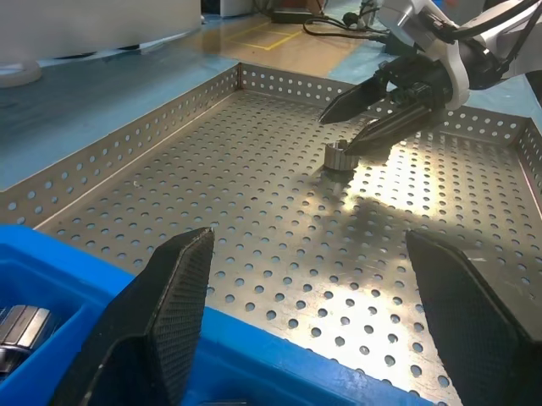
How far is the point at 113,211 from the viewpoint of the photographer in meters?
0.277

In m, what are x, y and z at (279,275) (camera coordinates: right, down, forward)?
(0.007, 0.047, 0.229)

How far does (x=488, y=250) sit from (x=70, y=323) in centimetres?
28.3

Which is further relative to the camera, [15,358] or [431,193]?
[431,193]

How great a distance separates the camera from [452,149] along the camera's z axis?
1.292 feet

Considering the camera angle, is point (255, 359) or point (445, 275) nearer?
point (445, 275)

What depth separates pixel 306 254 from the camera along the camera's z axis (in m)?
0.246

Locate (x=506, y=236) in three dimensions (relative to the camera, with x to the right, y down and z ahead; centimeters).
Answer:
(19.4, 2.3, 26.8)

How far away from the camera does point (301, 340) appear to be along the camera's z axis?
0.638 feet

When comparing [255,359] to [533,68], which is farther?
[533,68]

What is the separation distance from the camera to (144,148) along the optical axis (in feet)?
1.164

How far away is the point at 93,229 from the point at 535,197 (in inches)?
15.90

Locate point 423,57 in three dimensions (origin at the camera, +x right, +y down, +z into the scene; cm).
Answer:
(13.6, -13.3, 28.9)

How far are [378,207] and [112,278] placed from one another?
22.4 centimetres

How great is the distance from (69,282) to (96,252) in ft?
0.272

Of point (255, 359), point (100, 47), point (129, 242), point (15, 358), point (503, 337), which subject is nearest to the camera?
point (503, 337)

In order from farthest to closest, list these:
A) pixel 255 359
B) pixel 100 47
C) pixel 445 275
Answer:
pixel 100 47 → pixel 255 359 → pixel 445 275

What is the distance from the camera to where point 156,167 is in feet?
1.099

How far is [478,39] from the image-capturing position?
28.0cm

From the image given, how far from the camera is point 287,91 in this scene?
1.624 feet

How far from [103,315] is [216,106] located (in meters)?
0.431

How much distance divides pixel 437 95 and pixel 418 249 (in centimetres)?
23.4

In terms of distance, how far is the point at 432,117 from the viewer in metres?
0.290
